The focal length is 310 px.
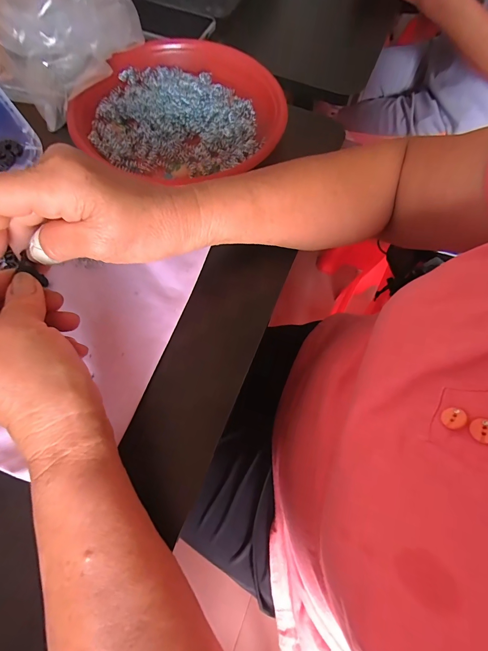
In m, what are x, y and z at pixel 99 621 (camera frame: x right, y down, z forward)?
(-0.070, 0.144, 0.151)

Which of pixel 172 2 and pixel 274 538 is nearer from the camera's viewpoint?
pixel 274 538

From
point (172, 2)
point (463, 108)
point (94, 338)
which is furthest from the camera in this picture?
point (463, 108)

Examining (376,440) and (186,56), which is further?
(186,56)

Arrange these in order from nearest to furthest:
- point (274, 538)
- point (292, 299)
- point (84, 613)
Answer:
point (84, 613), point (274, 538), point (292, 299)

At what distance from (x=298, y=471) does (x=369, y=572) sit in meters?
0.129

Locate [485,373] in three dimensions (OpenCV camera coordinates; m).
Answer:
(0.131, 0.026, 0.169)

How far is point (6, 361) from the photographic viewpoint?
161 mm

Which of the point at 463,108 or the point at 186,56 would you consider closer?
the point at 186,56

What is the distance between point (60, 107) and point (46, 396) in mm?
341

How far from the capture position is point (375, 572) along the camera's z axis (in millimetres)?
156

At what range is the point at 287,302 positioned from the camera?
3.754 ft

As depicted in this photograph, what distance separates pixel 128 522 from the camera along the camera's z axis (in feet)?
0.575

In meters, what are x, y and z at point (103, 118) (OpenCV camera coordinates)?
(-0.164, -0.241, 0.362)

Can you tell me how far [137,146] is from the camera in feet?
1.145

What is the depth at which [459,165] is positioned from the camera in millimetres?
230

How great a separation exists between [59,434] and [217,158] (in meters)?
0.312

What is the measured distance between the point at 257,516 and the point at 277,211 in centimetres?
30.2

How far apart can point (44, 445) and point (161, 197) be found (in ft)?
0.527

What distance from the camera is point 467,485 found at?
151mm

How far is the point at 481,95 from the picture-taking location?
0.572m

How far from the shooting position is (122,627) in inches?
6.02

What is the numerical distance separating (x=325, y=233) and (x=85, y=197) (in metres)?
0.194
